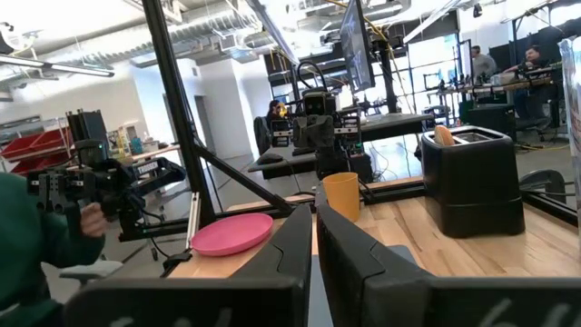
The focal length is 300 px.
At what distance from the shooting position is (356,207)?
0.677 meters

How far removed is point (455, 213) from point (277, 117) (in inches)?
15.25

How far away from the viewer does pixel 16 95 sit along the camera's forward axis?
4.047m

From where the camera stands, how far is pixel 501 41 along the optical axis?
4.399 m

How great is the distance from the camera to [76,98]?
3.963 meters

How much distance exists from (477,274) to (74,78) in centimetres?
490.7

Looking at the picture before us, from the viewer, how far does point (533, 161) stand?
10.286 ft

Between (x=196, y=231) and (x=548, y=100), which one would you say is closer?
(x=196, y=231)

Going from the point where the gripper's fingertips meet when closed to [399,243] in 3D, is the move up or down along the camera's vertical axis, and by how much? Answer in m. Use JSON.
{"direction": "down", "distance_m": 0.122}

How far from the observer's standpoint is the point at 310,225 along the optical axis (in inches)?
3.43

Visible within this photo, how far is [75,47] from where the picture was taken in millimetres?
3776

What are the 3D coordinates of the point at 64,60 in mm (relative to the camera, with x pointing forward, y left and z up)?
(3835, 2947, 1384)

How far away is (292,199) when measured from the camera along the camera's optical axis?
898 millimetres

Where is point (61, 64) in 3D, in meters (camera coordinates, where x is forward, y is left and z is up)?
(3.837, 2.996, 1.337)

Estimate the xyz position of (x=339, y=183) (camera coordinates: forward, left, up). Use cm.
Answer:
(65.3, -11.1, -4.0)

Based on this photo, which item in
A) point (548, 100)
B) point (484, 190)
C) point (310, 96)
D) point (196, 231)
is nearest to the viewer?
point (484, 190)

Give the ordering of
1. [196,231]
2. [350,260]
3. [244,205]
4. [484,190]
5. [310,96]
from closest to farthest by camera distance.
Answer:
[350,260], [484,190], [310,96], [196,231], [244,205]

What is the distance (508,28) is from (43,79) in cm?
670.1

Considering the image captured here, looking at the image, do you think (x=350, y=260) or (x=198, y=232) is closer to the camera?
(x=350, y=260)

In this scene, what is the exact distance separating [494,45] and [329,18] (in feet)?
8.420

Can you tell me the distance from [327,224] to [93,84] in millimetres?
4775

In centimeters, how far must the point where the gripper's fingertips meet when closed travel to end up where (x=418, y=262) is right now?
42.0

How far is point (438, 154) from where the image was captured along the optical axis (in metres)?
0.500

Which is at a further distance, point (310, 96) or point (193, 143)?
point (193, 143)

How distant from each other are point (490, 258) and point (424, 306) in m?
0.495

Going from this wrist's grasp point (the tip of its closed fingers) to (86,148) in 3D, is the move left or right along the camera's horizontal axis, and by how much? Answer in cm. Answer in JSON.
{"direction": "left", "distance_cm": 37.9}

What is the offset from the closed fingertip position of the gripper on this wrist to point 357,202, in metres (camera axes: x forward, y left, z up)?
(0.571, -0.147, -0.066)
